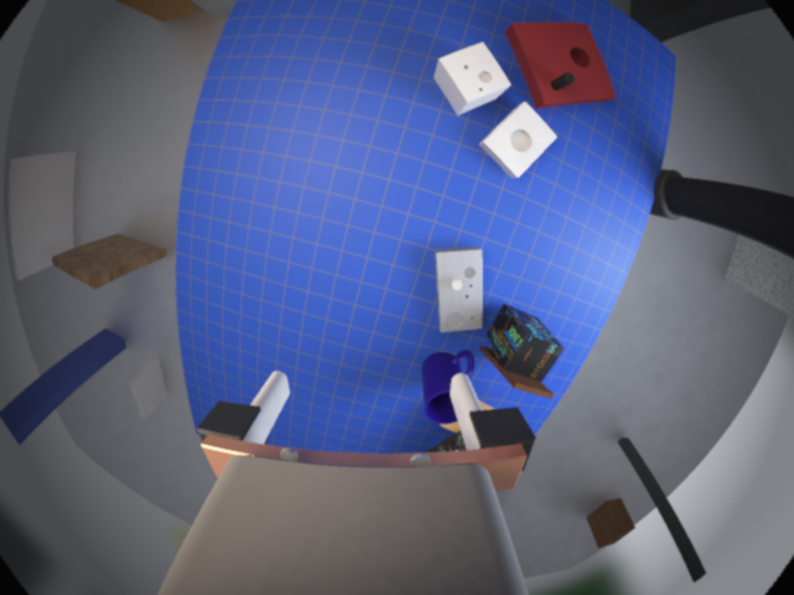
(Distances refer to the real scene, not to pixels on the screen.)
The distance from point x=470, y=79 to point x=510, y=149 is 0.104 m.
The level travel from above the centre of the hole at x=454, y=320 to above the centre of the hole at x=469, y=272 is 0.073 m.
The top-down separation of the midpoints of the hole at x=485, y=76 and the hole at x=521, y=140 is 0.089 m.
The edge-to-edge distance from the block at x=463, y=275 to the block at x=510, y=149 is 0.108 m.
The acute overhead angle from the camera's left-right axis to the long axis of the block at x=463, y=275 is 84°.
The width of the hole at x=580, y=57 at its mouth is 0.035 m.
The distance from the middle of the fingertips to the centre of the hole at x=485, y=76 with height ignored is 0.239 m.
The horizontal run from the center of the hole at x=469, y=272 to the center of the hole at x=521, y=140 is 0.192 m.
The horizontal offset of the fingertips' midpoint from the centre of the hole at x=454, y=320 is 0.136 m.
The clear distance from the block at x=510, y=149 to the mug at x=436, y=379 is 0.250 m.
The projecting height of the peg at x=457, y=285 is 0.010 m.
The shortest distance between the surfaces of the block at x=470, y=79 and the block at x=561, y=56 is 0.056 m.
